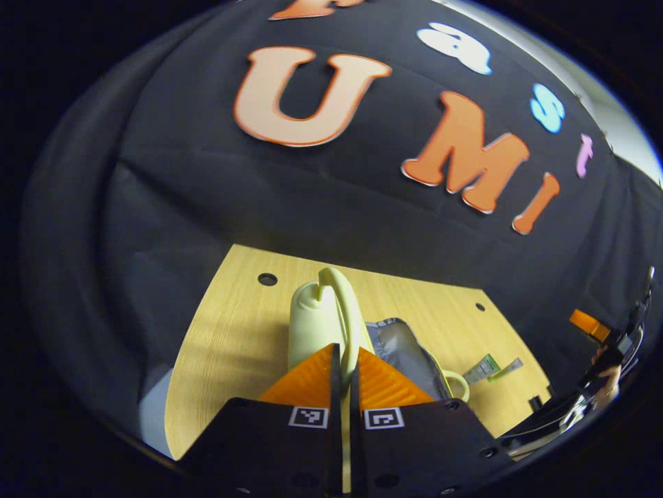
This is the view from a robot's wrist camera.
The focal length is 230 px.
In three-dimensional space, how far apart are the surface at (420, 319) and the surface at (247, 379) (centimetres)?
About 53 centimetres
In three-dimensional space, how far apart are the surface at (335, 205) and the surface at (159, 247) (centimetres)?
About 54 centimetres
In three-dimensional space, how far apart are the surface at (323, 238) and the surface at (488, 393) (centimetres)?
About 71 centimetres
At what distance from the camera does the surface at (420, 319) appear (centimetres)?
About 62 centimetres
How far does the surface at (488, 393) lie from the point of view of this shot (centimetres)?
About 36 centimetres
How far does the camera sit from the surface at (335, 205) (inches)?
About 21 inches
